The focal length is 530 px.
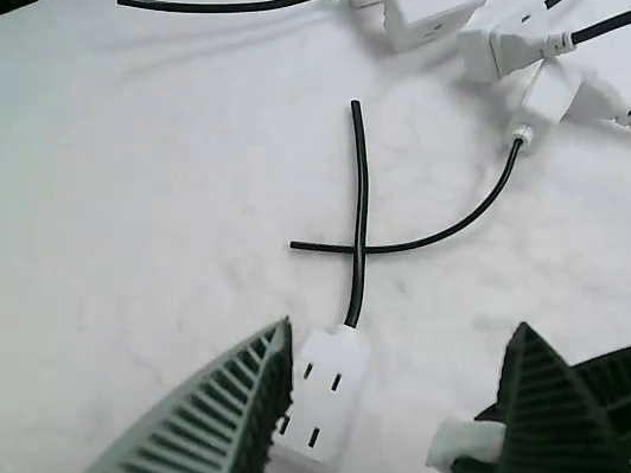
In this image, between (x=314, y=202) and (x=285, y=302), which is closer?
(x=285, y=302)

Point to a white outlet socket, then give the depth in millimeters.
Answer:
(320, 409), 211 millimeters

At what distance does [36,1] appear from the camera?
1.276 feet

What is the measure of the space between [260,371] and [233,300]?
0.142 meters

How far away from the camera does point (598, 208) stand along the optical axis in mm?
244

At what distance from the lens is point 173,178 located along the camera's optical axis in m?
0.289

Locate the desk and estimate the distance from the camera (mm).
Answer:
[122, 191], 290 mm

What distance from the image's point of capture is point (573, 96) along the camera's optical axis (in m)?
0.255

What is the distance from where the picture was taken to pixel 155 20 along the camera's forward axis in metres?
0.359

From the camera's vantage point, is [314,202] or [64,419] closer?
[64,419]

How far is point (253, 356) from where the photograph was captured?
0.112m

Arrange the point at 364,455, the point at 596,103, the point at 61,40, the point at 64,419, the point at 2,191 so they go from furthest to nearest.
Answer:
the point at 61,40 > the point at 2,191 > the point at 596,103 > the point at 64,419 > the point at 364,455

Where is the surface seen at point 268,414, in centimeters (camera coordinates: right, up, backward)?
(-0.9, -3.5, -10.5)

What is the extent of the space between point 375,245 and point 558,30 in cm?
17.1

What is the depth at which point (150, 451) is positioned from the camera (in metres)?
0.088

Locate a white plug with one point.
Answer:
(465,442)

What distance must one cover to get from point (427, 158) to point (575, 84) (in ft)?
0.253

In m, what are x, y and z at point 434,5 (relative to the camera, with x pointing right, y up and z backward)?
(0.065, 0.125, -0.291)

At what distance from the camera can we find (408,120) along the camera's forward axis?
0.286 metres

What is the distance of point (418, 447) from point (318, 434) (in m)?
0.038
